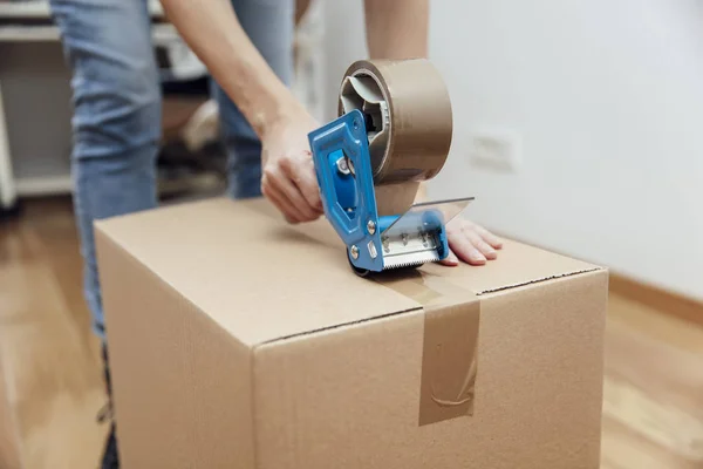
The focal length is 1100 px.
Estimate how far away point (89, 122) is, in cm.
131.9
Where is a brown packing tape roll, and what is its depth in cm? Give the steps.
Position in the image: (400, 124)
Edges: (390, 60), (411, 203)
Size in the image = √((411 − 390)² + (203 − 60)²) = 145 px
Actual size ≈ 12.5 cm
Distance = focal length × actual size ÷ size in the image = 1100 × 12.5 ÷ 145 = 94.8 cm
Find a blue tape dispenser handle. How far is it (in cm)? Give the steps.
Position in the image: (348, 187)
Edges: (334, 120), (366, 270)
Size in the image = √((366 − 334)² + (270 − 120)²) = 153 px
Actual size ≈ 13.8 cm
Distance = focal length × actual size ÷ size in the image = 1100 × 13.8 ÷ 153 = 99.2 cm
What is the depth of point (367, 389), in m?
0.902
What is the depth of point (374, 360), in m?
0.900
